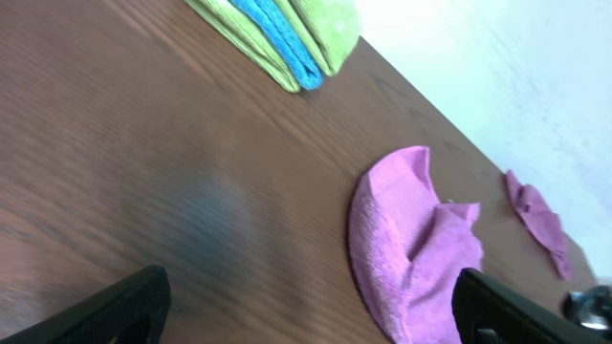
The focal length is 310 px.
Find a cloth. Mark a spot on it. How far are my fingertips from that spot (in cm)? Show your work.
Where the fingertips would meet: at (305, 282), depth ≈ 9.5 cm
Cloth: at (540, 220), depth ≈ 70.0 cm
Forward = object depth − fingertip depth = 70.0 − 9.5 = 60.5 cm
Right of the fingertips ≈ 53.1 cm
Down from the fingertips ≈ 7.4 cm
Distance = √(forward² + right² + down²) = √(60.5² + 53.1² + 7.4²) = 80.8 cm
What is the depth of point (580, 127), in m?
0.682
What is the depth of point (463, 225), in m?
0.362
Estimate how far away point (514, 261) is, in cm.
54.6
